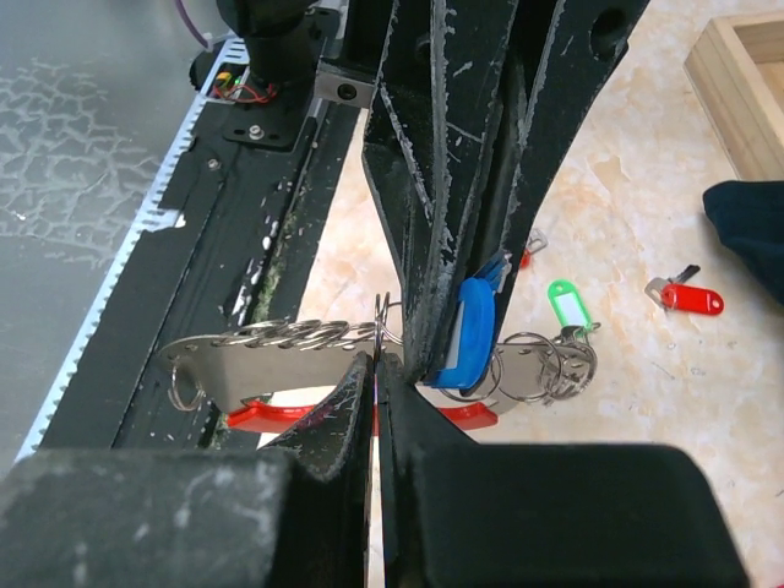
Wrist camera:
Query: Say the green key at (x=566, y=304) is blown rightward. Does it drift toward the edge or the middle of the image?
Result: the edge
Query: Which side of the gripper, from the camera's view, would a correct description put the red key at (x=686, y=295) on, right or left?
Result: right
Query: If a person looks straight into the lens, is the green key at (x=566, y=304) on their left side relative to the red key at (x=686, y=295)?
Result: no
